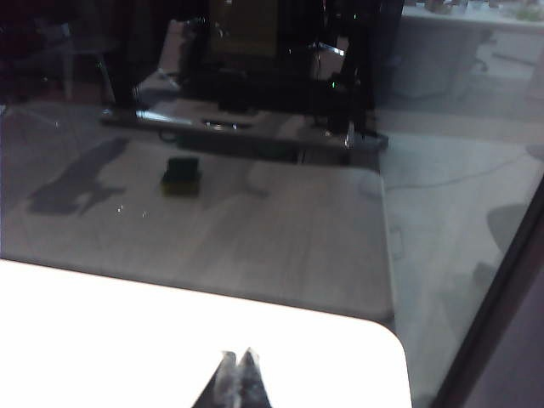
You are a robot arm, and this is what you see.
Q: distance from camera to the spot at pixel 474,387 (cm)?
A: 56.9
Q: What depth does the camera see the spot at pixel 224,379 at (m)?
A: 0.086
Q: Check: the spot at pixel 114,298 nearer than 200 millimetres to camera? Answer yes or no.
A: No
